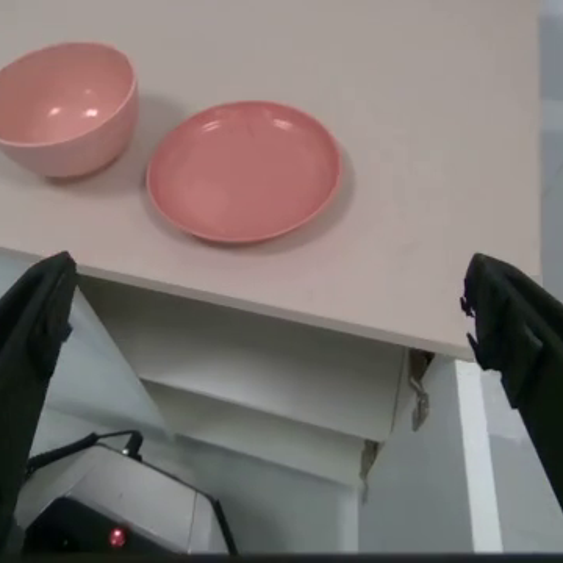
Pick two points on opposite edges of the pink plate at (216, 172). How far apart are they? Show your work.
Actual span ~ 17.1 cm
Edges: (146, 172), (341, 172)
Span in the image = 341 - 146 = 195 px
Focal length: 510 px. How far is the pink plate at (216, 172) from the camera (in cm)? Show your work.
Distance from the camera = focal length * actual span / span in the image = 510 * 17.1 / 195 = 44.7 cm
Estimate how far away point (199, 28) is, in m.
0.61
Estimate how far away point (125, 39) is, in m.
0.61
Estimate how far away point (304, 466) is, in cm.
93.2
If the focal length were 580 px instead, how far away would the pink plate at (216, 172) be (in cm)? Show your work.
Distance from the camera = focal length * actual span / span in the image = 580 * 17.1 / 195 = 50.9 cm
